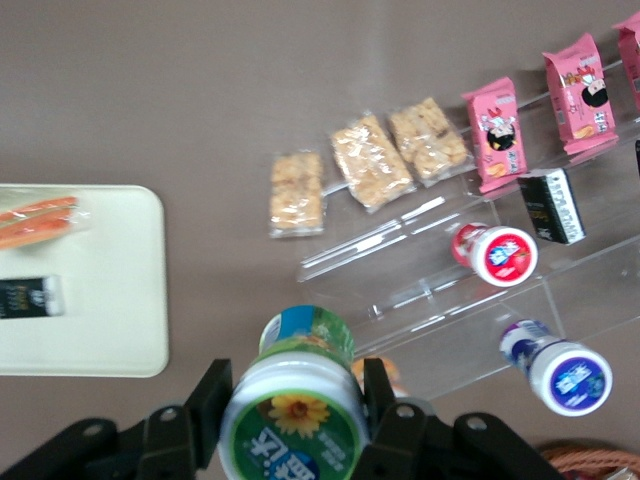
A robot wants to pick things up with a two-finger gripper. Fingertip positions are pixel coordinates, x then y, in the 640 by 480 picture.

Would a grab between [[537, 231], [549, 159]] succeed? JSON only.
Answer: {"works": false, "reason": "slips"}

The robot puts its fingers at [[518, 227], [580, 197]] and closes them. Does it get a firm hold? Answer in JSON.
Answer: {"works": true}

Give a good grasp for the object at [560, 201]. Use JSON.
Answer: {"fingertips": [[532, 166], [549, 248]]}

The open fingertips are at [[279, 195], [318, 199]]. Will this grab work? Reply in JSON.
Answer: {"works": false, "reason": "too_narrow"}

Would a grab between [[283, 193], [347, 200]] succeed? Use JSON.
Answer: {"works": false, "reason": "finger_hits_object"}

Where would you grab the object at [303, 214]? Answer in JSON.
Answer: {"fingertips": [[266, 192], [331, 192]]}

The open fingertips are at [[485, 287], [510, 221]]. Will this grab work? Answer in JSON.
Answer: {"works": true}

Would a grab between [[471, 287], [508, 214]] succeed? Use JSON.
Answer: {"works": true}

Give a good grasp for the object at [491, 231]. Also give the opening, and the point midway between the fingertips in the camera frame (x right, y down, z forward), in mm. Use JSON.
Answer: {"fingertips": [[480, 288], [507, 217]], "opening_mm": 76, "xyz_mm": [168, 13, 382]}

